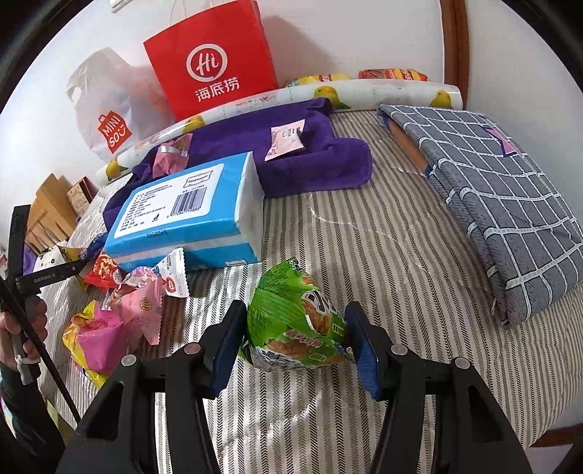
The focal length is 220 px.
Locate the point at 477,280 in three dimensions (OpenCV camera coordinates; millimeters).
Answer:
(146, 26, 136)

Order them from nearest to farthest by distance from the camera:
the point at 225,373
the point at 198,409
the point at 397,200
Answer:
the point at 198,409 < the point at 225,373 < the point at 397,200

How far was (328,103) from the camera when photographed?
12.04 inches

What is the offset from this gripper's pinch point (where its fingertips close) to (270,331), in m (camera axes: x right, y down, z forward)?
(-0.012, -0.002, -0.040)

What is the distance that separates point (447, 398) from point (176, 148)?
38.3cm

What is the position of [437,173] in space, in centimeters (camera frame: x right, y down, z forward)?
(15.1, -8.0, 19.7)

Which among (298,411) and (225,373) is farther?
(298,411)

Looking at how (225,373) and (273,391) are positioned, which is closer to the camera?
(225,373)

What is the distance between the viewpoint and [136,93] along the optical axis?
0.302 meters

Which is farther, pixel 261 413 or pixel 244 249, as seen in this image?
pixel 244 249

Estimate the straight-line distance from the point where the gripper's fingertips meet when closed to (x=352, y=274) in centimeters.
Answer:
5.7

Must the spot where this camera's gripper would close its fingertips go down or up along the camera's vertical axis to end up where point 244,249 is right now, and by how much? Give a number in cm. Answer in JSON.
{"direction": "up", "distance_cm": 3.5}

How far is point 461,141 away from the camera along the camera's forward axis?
0.695 ft

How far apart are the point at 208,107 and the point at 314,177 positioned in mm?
339

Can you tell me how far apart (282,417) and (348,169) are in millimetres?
218

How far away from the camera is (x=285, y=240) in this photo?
195mm

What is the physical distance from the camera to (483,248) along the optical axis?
134mm

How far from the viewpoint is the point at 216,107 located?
1.234ft

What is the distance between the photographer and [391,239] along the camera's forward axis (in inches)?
6.99

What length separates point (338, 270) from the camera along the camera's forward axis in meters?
0.169

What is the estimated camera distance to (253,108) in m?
0.337

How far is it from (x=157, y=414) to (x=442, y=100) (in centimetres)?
61.9

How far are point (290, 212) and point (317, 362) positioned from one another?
0.152 m

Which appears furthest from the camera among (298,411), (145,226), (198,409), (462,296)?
(145,226)

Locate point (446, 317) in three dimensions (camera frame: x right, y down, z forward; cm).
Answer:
(10.7, 4.9, 12.8)

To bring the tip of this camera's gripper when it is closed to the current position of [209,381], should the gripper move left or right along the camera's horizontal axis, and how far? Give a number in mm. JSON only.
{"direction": "left", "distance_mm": 30}

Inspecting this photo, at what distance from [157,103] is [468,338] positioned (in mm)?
636
